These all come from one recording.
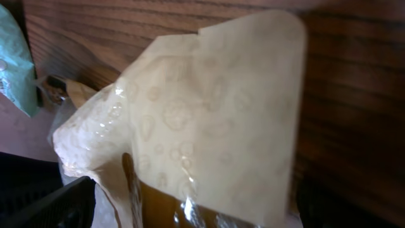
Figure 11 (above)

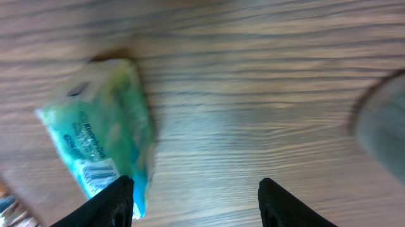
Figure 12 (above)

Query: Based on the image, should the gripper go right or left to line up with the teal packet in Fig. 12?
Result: left
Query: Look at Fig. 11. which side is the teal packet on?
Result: left
